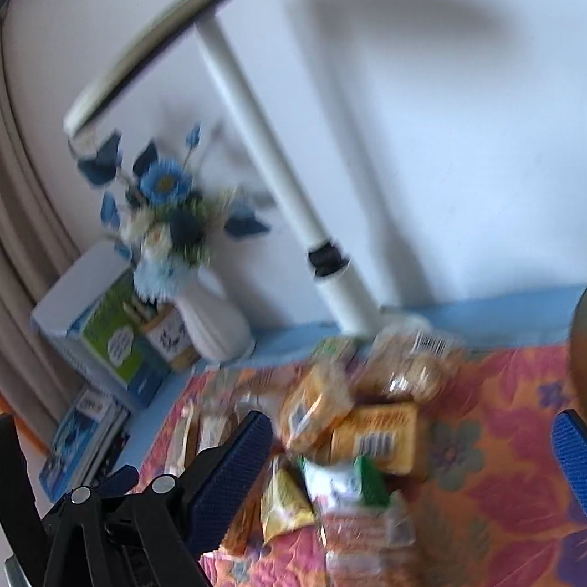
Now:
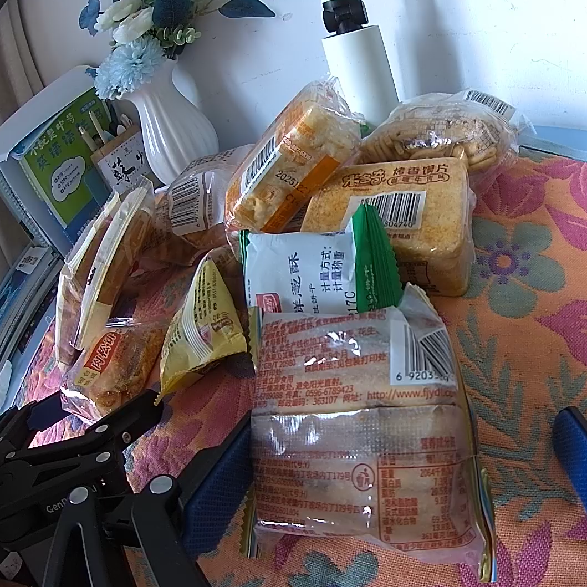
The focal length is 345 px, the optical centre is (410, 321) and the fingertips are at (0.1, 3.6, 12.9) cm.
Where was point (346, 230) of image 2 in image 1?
[355, 464]
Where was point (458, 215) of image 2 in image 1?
[412, 448]
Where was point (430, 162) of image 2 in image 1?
[396, 408]
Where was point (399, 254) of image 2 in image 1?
[385, 474]
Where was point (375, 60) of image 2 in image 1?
[354, 292]
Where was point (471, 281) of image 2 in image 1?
[429, 471]
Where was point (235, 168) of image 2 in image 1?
[279, 402]
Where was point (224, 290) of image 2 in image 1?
[296, 489]
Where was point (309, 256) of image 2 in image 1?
[339, 480]
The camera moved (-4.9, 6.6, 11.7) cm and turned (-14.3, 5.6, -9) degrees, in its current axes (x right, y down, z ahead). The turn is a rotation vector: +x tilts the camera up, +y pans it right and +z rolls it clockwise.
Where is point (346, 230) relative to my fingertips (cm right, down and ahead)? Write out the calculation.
Same point in image 1: (355, 464)
Lens distortion: too large to triangulate
Estimated depth: about 11.5 cm
Right of the camera = (x - centre x) * depth / focal length = (346 - 410) * 11.5 / 345 = -2.1 cm
Down from the camera = (y - centre y) * depth / focal length = (230 - 321) * 11.5 / 345 = -3.0 cm
From the fingertips = (right, down, depth) - fingertips = (-2.1, -3.0, 11.5) - (0.1, 3.6, 12.9) = (-2.2, -6.6, -1.4) cm
Would closing now pinch that exact spot? no
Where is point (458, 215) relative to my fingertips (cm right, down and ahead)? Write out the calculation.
Same point in image 1: (412, 448)
Lens distortion: too large to triangulate
Estimated depth: about 12.2 cm
Right of the camera: about 1.8 cm
Down from the camera: about -3.9 cm
From the fingertips = (right, down, depth) - fingertips = (1.8, -3.9, 12.2) - (0.1, 3.6, 12.9) = (1.7, -7.5, -0.7) cm
Would closing now pinch that exact spot? no
